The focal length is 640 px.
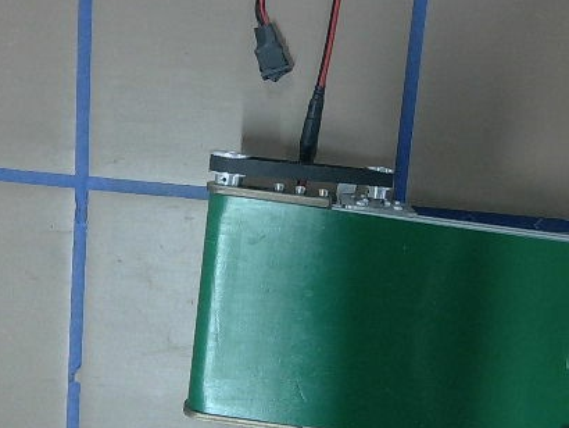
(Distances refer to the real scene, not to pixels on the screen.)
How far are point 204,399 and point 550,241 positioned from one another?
0.247m

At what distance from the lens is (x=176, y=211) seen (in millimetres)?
489

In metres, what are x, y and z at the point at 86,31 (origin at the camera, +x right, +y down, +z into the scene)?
(-0.143, -0.132, 0.471)

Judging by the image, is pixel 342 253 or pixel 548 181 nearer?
pixel 342 253

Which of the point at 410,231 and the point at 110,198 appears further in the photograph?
the point at 110,198

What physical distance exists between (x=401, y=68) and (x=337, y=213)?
0.128 meters

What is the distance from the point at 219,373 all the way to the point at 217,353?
0.53 inches

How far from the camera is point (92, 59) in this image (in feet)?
1.556

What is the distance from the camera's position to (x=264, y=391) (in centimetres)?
42.7

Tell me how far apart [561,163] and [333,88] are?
0.176 m

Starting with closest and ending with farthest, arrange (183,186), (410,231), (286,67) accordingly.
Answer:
(410,231)
(286,67)
(183,186)

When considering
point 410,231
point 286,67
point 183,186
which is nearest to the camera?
point 410,231

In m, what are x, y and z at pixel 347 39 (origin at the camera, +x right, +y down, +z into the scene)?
(0.045, -0.125, 0.461)

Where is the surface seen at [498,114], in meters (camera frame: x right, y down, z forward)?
(0.156, -0.072, 0.464)

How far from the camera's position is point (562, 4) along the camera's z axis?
0.450 metres

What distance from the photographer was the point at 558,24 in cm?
45.2

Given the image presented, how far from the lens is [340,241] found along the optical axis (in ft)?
1.347

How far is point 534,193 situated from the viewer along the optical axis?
1.547 feet

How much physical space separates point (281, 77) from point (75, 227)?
19.3 cm

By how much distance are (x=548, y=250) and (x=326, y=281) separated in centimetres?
14.2

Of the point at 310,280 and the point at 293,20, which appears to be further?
the point at 293,20

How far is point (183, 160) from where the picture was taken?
18.98 inches

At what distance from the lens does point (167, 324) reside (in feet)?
1.652
